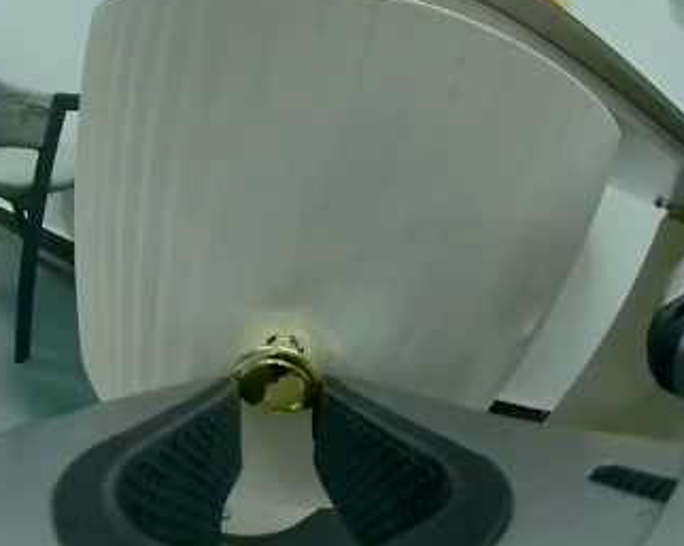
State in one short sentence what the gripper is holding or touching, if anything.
The gripper has a shiny gold knob between its fingers.
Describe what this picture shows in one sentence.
A gripper with dark textured fingers is at a shiny gold knob on a pale panel with rounded corners, with part of a chair visible at the left.
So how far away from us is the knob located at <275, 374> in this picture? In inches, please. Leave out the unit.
4.3
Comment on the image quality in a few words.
Slightly blurry, with a greenish tint.
